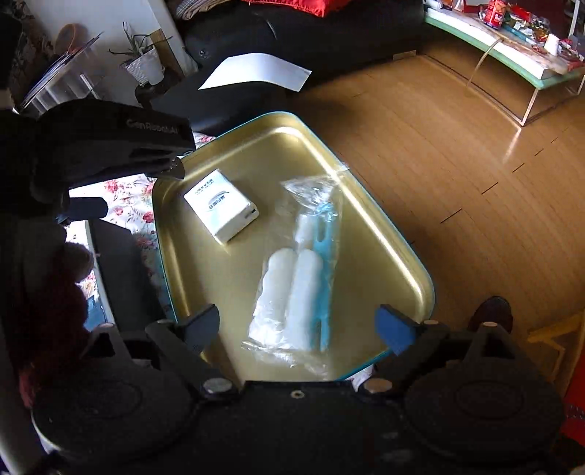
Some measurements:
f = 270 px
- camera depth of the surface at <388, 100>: 846 millimeters
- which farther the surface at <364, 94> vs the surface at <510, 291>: The surface at <364, 94>
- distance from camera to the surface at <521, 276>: 512 millimeters
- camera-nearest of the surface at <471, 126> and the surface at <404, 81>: The surface at <471, 126>
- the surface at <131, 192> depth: 315 millimeters
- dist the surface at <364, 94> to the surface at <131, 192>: 867 millimeters
